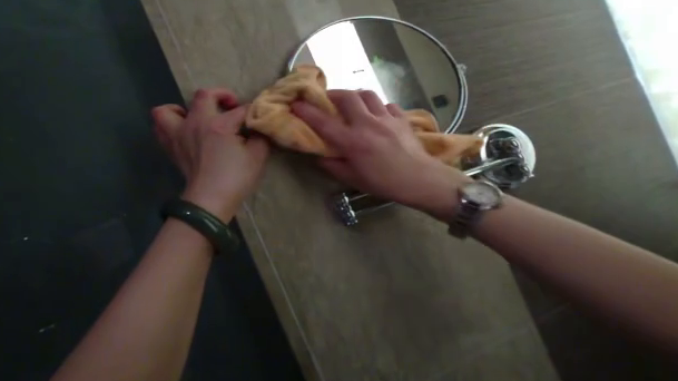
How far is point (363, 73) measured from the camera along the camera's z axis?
1702mm

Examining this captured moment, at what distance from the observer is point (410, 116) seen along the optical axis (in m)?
0.346

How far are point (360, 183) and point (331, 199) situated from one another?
8.8cm

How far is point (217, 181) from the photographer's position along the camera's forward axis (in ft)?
0.878

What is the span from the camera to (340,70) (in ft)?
5.814

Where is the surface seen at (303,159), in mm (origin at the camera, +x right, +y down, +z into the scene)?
(-36, -41, 353)

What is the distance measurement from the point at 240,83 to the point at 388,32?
1.628 m

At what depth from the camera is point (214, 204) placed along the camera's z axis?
10.38 inches

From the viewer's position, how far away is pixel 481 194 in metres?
0.271

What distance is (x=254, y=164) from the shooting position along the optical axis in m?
0.281

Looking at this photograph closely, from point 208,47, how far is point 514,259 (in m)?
0.340

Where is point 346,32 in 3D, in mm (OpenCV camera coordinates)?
(40, -1008, 1522)

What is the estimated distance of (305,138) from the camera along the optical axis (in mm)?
289

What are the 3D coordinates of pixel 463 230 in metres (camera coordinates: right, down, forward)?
(0.090, 0.034, 0.282)

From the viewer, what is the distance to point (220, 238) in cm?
26.7

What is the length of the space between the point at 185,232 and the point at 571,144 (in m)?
0.478
